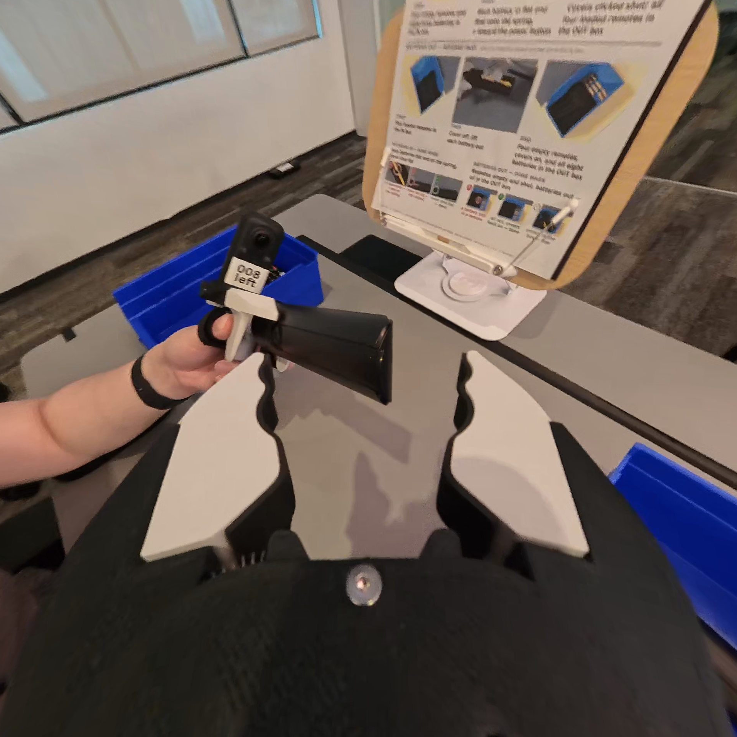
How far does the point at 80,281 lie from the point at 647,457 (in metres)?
3.003

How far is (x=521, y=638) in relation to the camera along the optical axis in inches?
1.75

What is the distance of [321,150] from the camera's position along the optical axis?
122.26 inches

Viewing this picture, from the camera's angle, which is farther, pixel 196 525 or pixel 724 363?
pixel 724 363

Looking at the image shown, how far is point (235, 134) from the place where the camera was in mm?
2515

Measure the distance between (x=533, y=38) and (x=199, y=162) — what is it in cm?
293.8

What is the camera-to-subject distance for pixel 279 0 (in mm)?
2332

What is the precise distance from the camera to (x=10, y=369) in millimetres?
1694

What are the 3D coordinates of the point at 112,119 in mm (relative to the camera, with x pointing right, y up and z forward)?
(-1665, 1619, 2023)

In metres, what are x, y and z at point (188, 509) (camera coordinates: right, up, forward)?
(-0.038, -0.030, 0.066)

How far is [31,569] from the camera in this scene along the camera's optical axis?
1074 mm

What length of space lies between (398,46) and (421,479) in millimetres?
519

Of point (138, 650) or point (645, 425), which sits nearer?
point (138, 650)

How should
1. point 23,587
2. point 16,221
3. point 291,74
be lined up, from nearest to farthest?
point 23,587
point 16,221
point 291,74

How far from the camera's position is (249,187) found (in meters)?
2.763

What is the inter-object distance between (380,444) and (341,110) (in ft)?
12.138

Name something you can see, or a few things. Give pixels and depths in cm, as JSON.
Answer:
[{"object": "bench", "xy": [599, 358], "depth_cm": 43.7}, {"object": "remote", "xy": [335, 350], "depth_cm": 17.0}]

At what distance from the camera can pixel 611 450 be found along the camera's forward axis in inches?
14.28
